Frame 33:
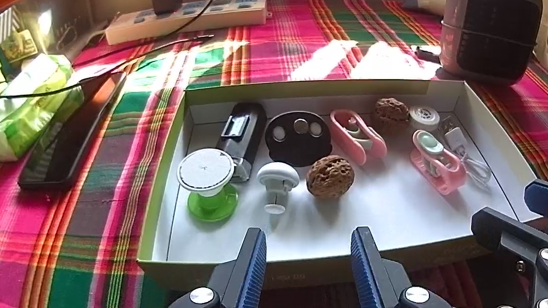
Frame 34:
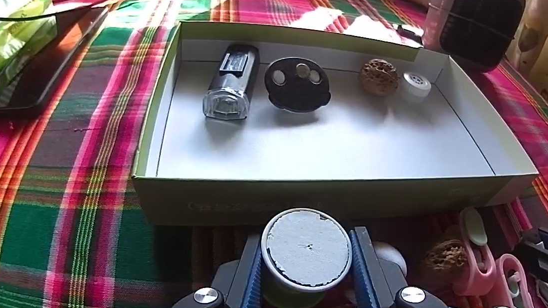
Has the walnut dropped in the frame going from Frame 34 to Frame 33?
yes
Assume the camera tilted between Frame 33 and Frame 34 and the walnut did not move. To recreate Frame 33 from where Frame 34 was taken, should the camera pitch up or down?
up
